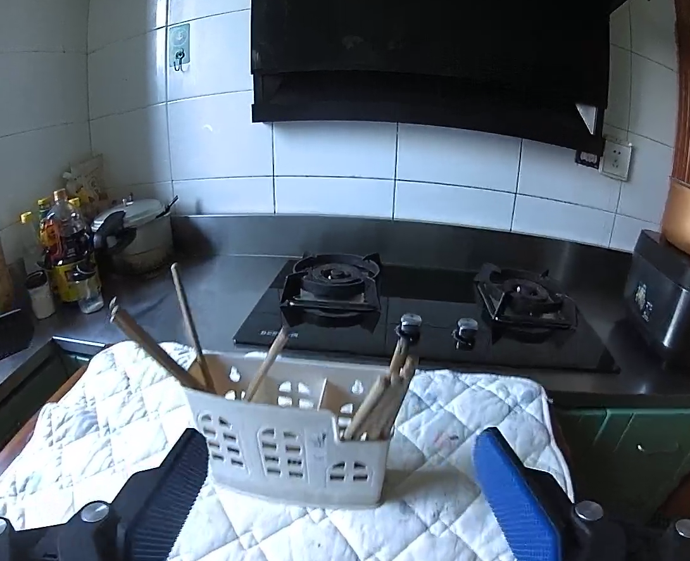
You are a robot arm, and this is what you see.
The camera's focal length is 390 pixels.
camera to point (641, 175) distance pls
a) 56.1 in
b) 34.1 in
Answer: b) 34.1 in
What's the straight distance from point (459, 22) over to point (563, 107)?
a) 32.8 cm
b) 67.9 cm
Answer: a) 32.8 cm
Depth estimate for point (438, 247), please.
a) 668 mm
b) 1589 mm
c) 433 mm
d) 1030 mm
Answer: d) 1030 mm
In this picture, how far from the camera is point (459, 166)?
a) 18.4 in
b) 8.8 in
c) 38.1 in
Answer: c) 38.1 in
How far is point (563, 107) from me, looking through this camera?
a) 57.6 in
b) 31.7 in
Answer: b) 31.7 in
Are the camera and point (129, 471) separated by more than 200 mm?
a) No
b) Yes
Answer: b) Yes
